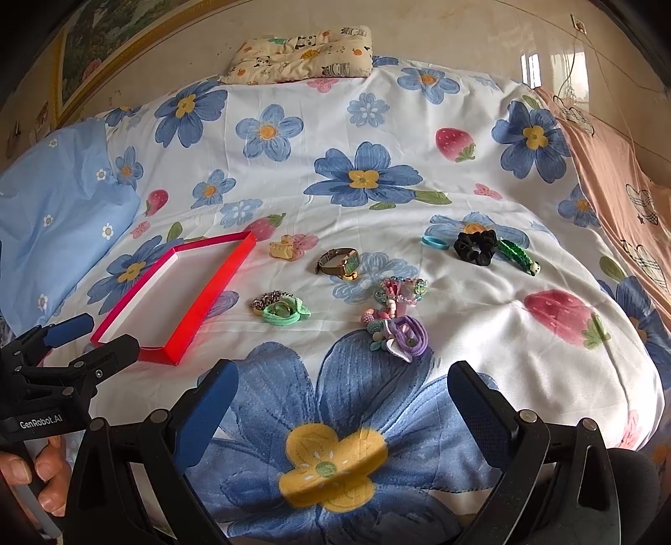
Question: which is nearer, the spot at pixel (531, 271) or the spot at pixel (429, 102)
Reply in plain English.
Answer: Out of the spot at pixel (531, 271) and the spot at pixel (429, 102), closest to the camera is the spot at pixel (531, 271).

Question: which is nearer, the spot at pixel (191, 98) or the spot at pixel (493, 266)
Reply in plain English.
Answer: Out of the spot at pixel (191, 98) and the spot at pixel (493, 266), closest to the camera is the spot at pixel (493, 266).

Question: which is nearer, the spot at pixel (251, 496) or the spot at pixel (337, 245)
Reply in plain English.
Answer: Out of the spot at pixel (251, 496) and the spot at pixel (337, 245), closest to the camera is the spot at pixel (251, 496).

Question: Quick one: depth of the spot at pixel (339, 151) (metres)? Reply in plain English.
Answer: The spot at pixel (339, 151) is at a depth of 0.618m.

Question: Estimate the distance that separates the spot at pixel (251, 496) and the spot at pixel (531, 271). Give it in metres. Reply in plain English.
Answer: The vector from the spot at pixel (251, 496) to the spot at pixel (531, 271) has a length of 0.404m.

